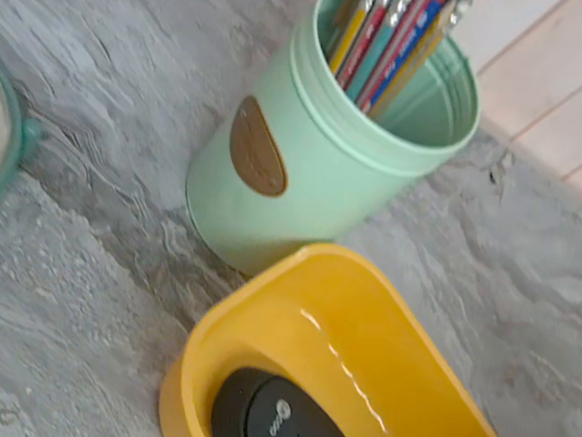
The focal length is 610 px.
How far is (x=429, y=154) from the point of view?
1.032 ft

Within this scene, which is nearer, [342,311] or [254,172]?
[254,172]

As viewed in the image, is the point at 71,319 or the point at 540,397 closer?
the point at 71,319

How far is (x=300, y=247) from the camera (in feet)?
1.260

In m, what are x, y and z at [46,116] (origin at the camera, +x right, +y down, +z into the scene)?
(-0.162, -0.062, 0.375)

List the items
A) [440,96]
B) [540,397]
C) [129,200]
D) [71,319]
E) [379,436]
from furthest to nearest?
1. [540,397]
2. [379,436]
3. [129,200]
4. [440,96]
5. [71,319]

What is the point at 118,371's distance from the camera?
33.6 centimetres

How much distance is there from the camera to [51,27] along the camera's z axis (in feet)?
1.330

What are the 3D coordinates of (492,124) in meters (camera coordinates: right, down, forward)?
(0.181, -0.083, 0.627)

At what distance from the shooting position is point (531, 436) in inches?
19.12

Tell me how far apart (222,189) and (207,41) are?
15.5 cm

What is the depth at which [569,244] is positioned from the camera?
0.606 meters

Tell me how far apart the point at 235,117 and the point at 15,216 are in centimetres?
14.3

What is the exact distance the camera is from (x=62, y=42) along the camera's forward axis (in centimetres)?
40.5

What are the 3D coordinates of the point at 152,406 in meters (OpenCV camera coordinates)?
(-0.082, 0.102, 0.339)

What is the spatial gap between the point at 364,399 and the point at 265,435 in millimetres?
103

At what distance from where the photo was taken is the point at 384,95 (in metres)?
0.334

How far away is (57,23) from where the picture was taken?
0.409 m

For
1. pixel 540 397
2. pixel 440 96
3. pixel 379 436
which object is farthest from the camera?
pixel 540 397

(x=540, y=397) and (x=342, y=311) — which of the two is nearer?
(x=342, y=311)

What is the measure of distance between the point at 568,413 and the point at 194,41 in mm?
393

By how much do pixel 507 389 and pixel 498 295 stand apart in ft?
0.234

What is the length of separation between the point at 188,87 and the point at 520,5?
297 millimetres
